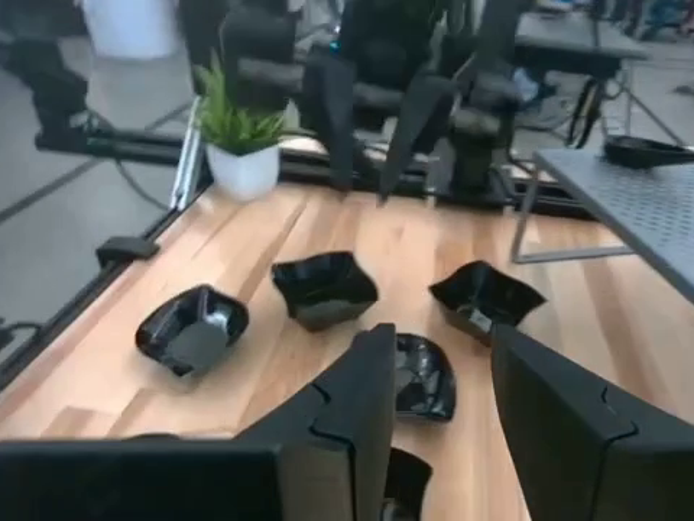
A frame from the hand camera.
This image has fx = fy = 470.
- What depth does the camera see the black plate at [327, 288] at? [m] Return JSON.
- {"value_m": 0.47}
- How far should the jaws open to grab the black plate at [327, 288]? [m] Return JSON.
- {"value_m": 0.08}
